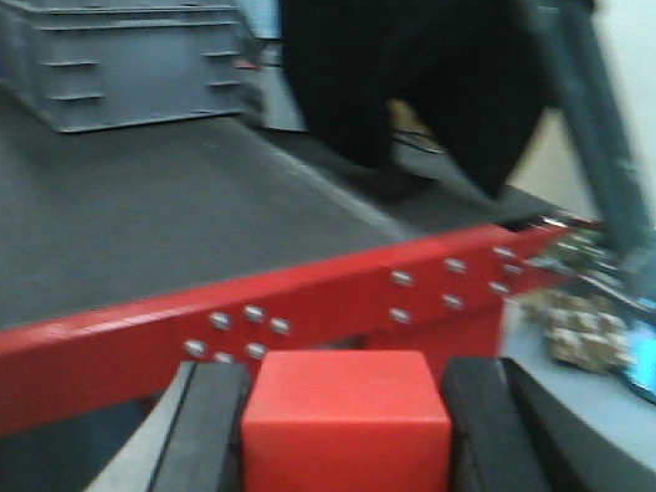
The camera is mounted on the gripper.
Q1. Estimate how far from the lens the spot at pixel (517, 488) is. (in centimeters) Digits only.
A1. 8

Q2. depth from camera for the spot at pixel (498, 373)
(in centimeters) Digits only.
A2. 10

Q3. What's the distance between the spot at pixel (517, 488) and the spot at pixel (498, 373), in centimeters? Digits only.
A3. 3

Q4. Which one is closer to the lens, the spot at pixel (242, 378) or the spot at pixel (155, 66), in this image?
A4. spot at pixel (242, 378)

Q5. Find the difference in distance from the camera, the spot at pixel (641, 418) versus the spot at pixel (54, 265). (in centimeters) Digits only.
A5. 79

Q6. How far is the spot at pixel (235, 36) from where the picture was taken, in centimeters? Digits only.
A6. 135

Q7. what's the real distance the spot at pixel (641, 418) to the spot at pixel (155, 66)
(in centimeters) Digits only.
A7. 143

